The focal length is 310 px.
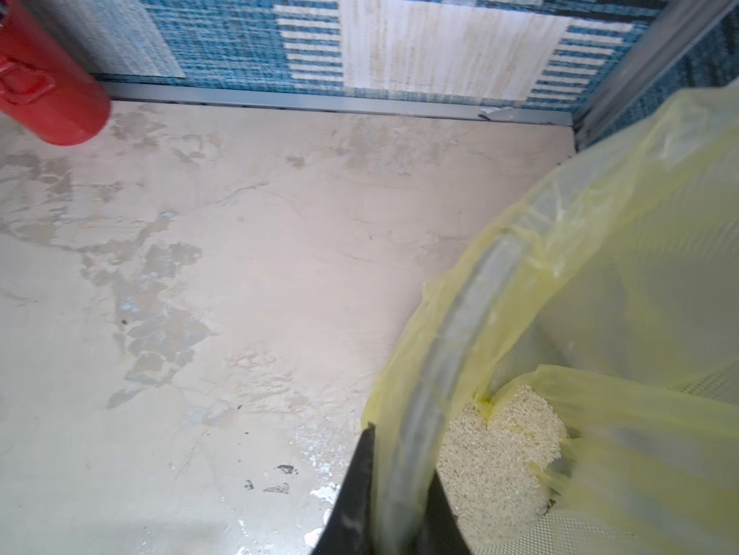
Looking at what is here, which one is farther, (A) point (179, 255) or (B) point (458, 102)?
(B) point (458, 102)

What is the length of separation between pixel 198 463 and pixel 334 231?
0.266 m

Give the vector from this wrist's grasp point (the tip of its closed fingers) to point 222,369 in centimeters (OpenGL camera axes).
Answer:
(-16.3, -4.2, -25.1)

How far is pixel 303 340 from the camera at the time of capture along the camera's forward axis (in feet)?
1.156

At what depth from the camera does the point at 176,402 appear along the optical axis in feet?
1.113

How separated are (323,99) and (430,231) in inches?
8.87

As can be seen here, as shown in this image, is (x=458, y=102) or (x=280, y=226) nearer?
(x=280, y=226)

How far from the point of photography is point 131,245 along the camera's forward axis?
0.375m

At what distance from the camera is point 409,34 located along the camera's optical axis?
1.161ft

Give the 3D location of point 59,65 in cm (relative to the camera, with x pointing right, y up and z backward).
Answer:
(-32.2, 20.6, -34.6)

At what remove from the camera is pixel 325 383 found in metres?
0.343

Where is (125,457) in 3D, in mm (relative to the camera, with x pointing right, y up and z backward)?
(-242, -167, -328)

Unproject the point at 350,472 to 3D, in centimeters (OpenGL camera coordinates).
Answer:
(-0.4, -4.4, -7.7)

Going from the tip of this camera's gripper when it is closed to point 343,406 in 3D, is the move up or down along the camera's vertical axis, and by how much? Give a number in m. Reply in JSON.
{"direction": "down", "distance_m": 0.078}

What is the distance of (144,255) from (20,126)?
22.4 cm

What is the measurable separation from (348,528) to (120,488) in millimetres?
382

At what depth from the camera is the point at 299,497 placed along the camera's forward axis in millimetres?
320

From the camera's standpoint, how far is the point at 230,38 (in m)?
0.375

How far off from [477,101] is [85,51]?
0.503 metres

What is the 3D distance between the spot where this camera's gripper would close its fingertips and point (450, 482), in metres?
0.251

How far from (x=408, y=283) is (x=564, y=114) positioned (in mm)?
327

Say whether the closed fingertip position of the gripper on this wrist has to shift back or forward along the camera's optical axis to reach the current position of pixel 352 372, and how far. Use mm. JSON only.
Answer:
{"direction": "forward", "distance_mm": 250}

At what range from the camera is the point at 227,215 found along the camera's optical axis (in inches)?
15.07

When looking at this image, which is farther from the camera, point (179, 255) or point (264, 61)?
point (264, 61)

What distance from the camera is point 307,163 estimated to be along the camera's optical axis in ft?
1.305
